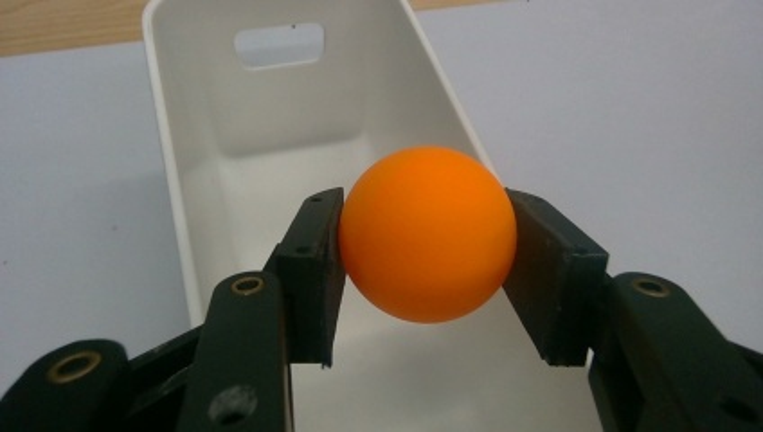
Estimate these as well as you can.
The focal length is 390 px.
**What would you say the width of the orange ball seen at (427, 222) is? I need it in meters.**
Approx. 0.040m

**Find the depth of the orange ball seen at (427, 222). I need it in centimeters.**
Approx. 8.1cm

